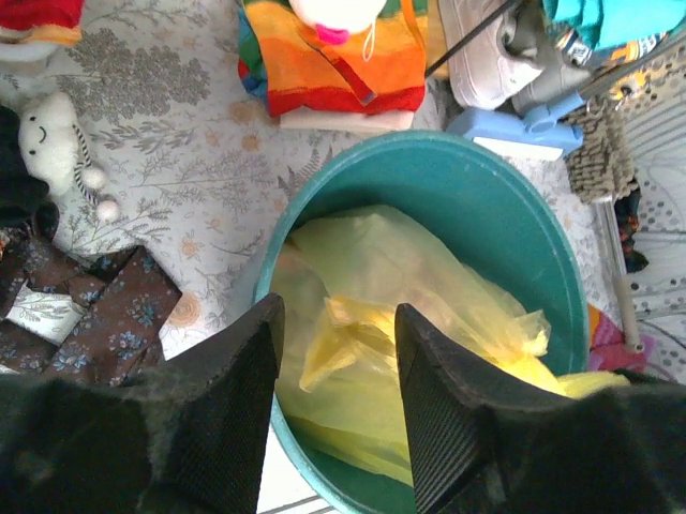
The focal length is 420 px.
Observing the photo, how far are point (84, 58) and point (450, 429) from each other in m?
0.526

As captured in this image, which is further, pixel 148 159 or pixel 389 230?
pixel 148 159

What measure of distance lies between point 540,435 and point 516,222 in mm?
302

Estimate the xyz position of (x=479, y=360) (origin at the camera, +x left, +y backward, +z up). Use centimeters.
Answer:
(-3.1, -9.3, -2.2)

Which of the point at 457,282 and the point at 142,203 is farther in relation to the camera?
the point at 142,203

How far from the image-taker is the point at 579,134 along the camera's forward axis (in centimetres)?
65.4

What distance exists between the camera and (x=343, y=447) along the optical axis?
0.848 feet

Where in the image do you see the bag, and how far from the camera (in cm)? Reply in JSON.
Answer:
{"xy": [429, 278], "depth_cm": 26.1}

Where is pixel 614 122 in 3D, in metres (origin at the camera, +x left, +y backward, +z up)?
(-0.464, -0.702, 0.241)

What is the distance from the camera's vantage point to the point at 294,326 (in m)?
0.314

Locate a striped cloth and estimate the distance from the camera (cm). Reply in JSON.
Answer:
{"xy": [332, 54], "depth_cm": 49.7}

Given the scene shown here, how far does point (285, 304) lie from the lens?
329 millimetres

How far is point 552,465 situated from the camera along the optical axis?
43mm

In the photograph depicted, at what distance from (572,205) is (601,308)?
192 millimetres

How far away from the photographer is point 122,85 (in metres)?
0.446

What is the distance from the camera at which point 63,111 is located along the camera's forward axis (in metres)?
0.381

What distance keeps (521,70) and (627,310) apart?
1.536 ft

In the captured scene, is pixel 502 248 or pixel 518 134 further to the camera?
pixel 518 134

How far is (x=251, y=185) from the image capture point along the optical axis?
1.616 feet
